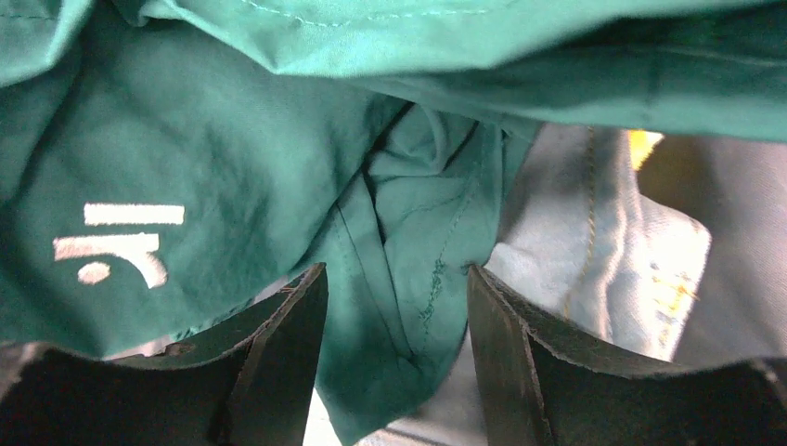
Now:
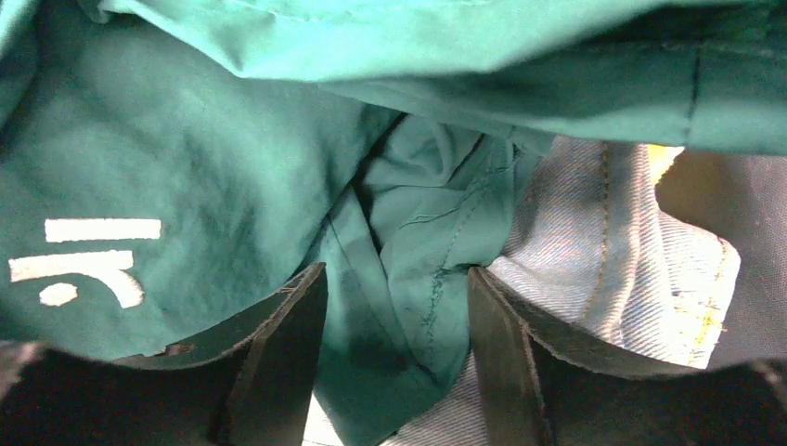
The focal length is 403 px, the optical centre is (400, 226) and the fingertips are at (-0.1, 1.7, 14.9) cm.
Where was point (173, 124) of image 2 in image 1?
[196, 118]
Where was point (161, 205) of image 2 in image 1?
[185, 193]
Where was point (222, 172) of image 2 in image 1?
[239, 162]
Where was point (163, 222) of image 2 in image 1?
[186, 208]
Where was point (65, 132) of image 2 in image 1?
[102, 125]
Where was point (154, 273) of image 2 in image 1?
[177, 256]
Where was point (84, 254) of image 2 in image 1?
[117, 236]
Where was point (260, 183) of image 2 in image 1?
[273, 173]
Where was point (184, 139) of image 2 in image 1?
[205, 132]
